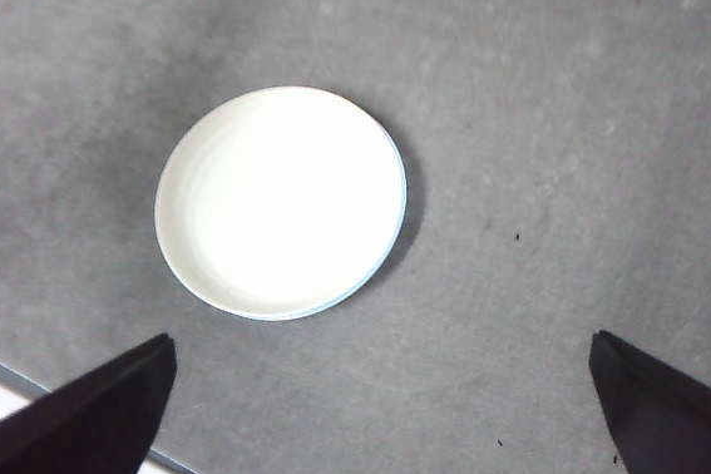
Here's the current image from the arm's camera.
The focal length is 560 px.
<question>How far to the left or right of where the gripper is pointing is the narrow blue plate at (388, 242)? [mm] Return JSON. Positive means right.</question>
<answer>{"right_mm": 4}</answer>
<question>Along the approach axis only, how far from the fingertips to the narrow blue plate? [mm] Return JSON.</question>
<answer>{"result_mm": 300}</answer>
